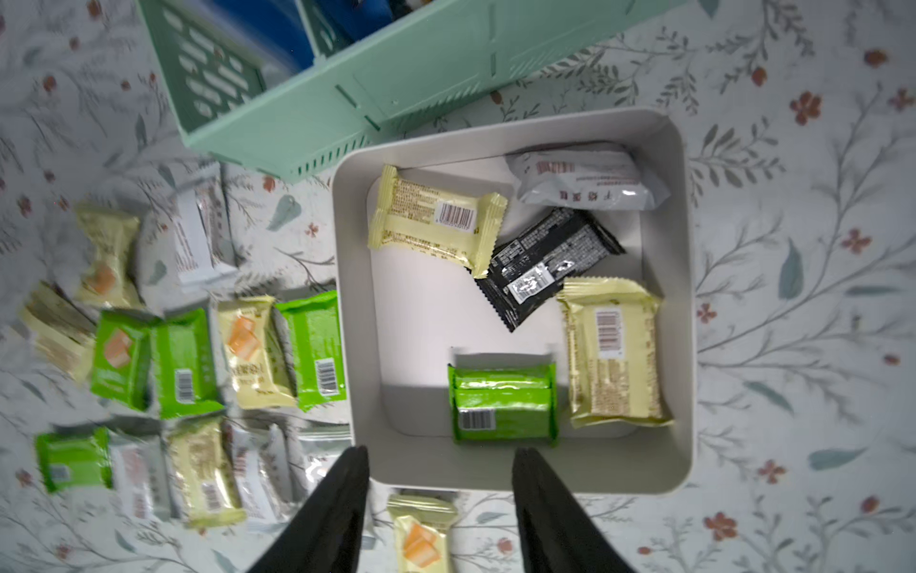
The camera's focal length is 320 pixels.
In OpenGL-style texture coordinates with v = 0 at the bottom of the image, which has the smaller v, the black packet @ (567,241) or the green packet @ (504,402)? the green packet
A horizontal line sweeps down the photo from the top edge. Which of the black packet @ (567,241) or the green packet @ (504,402) does it touch first? the black packet
